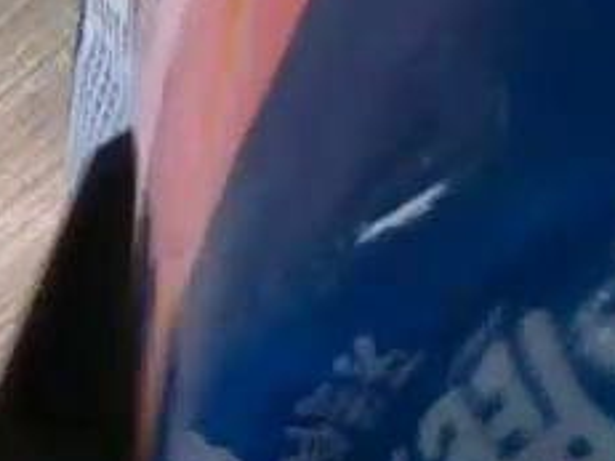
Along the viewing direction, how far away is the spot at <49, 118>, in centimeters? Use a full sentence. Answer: The range from the camera to the spot at <49, 118> is 16.6 centimeters.
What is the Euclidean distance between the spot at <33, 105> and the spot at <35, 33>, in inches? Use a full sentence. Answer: Going straight from the spot at <33, 105> to the spot at <35, 33> covers 0.6 inches.
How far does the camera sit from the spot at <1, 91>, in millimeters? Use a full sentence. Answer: Measured from the camera, the spot at <1, 91> is 163 millimeters away.
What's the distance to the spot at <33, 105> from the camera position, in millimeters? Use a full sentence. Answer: In this image, the depth of the spot at <33, 105> is roughly 165 millimeters.
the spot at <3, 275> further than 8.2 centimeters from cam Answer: Yes
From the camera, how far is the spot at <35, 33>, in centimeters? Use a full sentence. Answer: In camera coordinates, the spot at <35, 33> has a depth of 15.8 centimeters.
